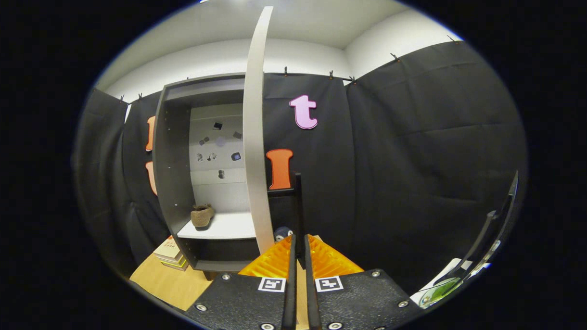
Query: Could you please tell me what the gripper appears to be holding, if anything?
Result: It doesn't appear to be holding anything.
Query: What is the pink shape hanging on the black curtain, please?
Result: A letter "t".
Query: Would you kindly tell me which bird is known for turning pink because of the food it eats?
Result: The flamingo.
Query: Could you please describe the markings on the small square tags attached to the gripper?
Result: They have black-and-white blocky patterns, like printed fiducial markers.
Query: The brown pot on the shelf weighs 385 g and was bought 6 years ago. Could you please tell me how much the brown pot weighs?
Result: 385 g
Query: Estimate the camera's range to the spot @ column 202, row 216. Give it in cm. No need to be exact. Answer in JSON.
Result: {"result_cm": 46}
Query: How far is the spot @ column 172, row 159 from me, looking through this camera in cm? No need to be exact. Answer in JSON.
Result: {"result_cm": 47}
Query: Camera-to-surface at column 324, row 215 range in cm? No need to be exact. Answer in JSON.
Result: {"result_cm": 96}
